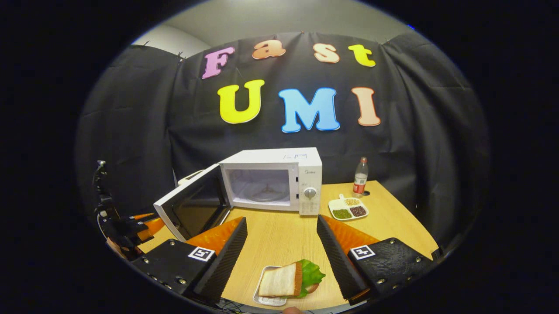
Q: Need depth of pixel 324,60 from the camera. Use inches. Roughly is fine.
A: In this image, the depth of pixel 324,60 is roughly 26 in.
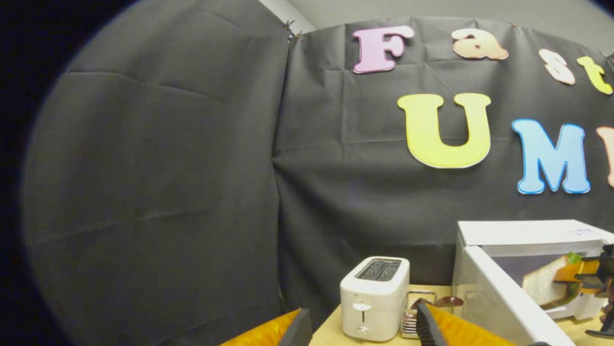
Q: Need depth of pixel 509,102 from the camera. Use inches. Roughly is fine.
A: In this image, the depth of pixel 509,102 is roughly 23 in.
